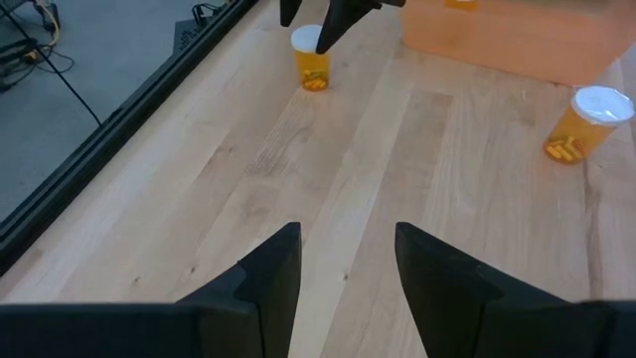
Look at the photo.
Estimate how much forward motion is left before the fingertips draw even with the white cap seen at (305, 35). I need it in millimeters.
about 306 millimetres
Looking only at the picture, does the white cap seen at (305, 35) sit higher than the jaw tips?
yes
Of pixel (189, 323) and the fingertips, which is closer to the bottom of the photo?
pixel (189, 323)
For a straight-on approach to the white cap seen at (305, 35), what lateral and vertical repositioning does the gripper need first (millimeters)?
29 millimetres to the left; 88 millimetres up
